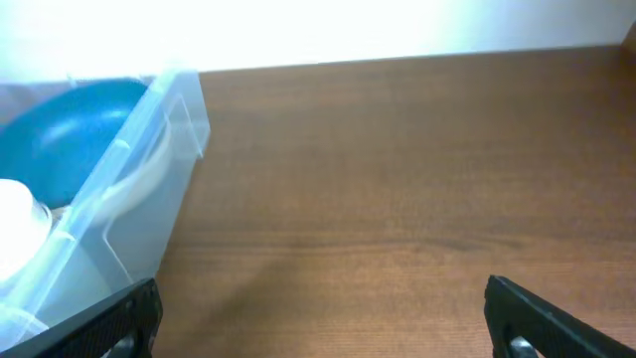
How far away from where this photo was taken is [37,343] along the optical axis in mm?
62

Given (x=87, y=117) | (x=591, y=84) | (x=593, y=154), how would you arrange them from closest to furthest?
(x=593, y=154), (x=87, y=117), (x=591, y=84)

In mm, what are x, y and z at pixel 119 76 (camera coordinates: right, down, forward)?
(-380, -198, 622)

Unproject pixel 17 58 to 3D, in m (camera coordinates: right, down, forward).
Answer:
(-0.553, -0.222, 0.594)

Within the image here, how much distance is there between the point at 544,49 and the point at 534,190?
15.73 inches

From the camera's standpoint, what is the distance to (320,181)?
1.247 ft

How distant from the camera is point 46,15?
54.6 cm

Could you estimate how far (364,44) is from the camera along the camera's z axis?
58.9 cm

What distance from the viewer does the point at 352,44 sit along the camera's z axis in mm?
589

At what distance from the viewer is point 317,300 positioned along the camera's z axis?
277 millimetres

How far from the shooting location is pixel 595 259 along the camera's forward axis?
28.7cm

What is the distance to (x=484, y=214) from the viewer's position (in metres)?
0.331

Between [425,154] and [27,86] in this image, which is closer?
[425,154]

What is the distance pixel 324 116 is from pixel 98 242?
339 millimetres

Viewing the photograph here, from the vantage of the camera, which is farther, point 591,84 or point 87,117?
point 591,84

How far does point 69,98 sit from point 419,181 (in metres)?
0.443

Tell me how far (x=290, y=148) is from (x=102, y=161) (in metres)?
0.242

